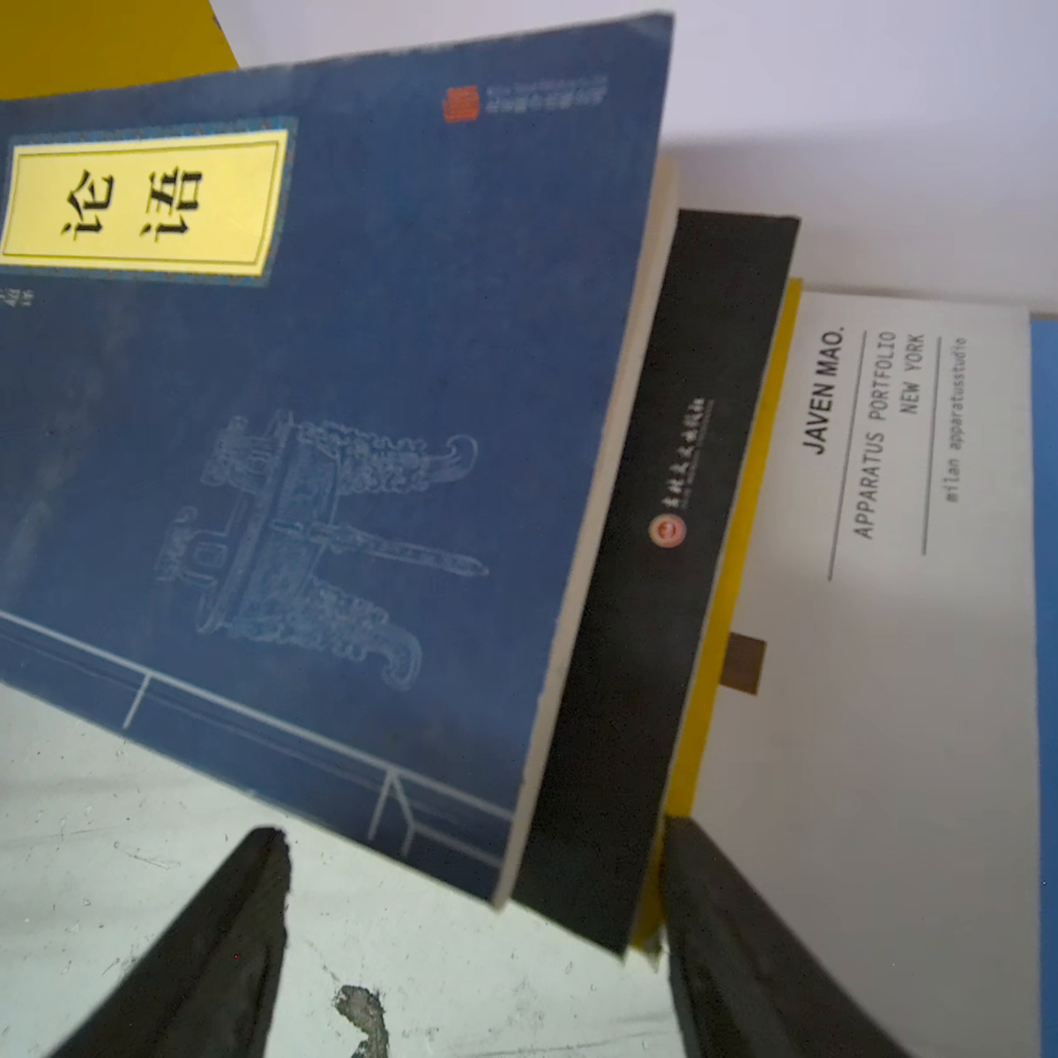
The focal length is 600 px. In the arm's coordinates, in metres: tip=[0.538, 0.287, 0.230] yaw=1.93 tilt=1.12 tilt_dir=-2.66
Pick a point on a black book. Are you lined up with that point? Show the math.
Black book: pixel (645, 569)
Going straight down, the gripper lands at: (459, 851)
Error right in the picture ≈ 0.037 m
Error up in the picture ≈ 0.042 m
Picture right, in the arm's axes = (cos(yaw), sin(yaw)) = (cos(1.93), sin(1.93)) = (-0.352, 0.936)
Picture up, in the arm's axes = (-sin(yaw), cos(yaw)) = (-0.936, -0.352)
Move = error right × picture right + error up × picture up = 0.037 × (-0.352, 0.936) + 0.042 × (-0.936, -0.352) = (-0.052, 0.020) m
New position = tip + move = (0.538, 0.287) + (-0.052, 0.020) = (0.486, 0.307) m
Distance to move = √((-0.052)² + 0.020²) = 0.056 m
Lined up (within 0.02 m)? 0.056 ≥ 0.02, so no
